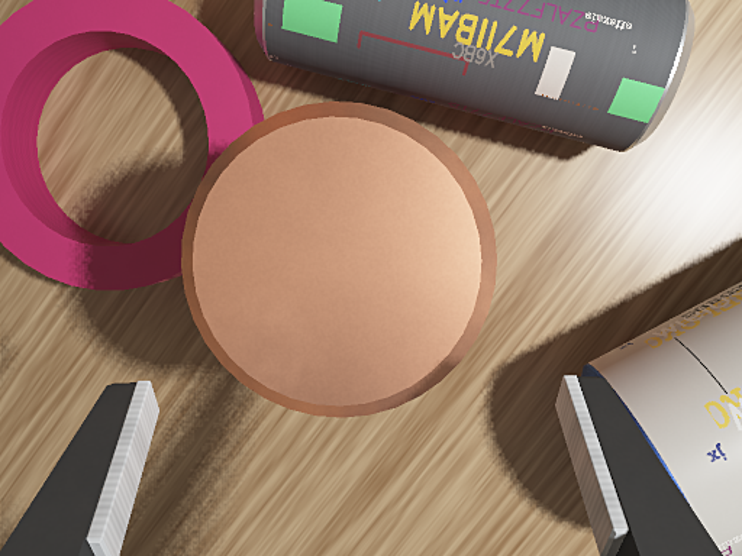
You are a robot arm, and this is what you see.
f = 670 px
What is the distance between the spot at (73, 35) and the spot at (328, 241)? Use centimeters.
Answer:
14.9
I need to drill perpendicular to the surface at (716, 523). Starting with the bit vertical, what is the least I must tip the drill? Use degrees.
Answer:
13
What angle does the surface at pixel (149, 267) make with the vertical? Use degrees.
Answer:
90
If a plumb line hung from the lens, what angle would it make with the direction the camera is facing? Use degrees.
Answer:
6
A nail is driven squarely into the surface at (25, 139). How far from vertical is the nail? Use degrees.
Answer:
90
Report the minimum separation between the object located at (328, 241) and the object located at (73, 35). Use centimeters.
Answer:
0.8
